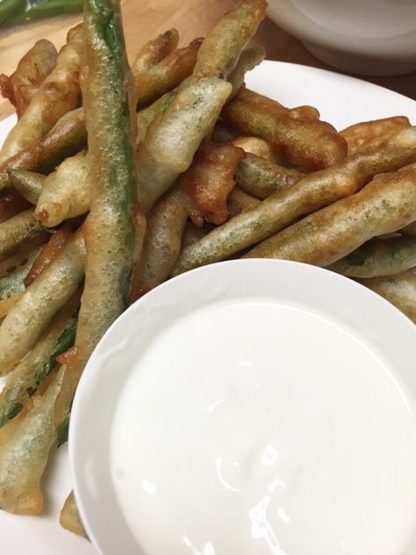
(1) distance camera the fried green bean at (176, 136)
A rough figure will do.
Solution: 27 cm
